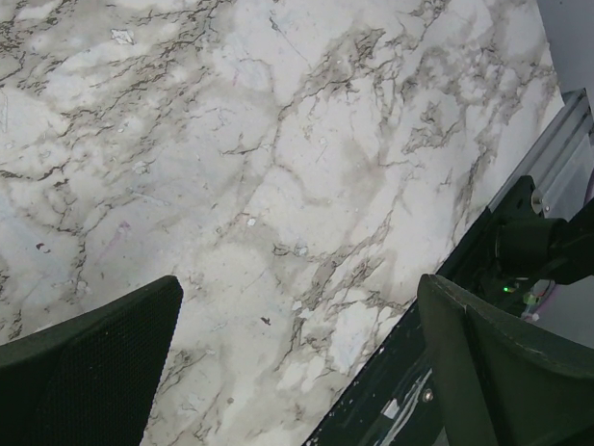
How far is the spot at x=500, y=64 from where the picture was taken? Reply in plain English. The spot at x=500, y=64 sits about 45.0 centimetres away.
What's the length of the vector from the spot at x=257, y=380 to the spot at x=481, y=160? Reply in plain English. Just about 31.9 centimetres.
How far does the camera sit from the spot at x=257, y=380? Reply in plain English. Around 27.0 centimetres.
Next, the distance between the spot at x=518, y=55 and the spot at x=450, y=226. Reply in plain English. Around 24.2 centimetres, point to point.
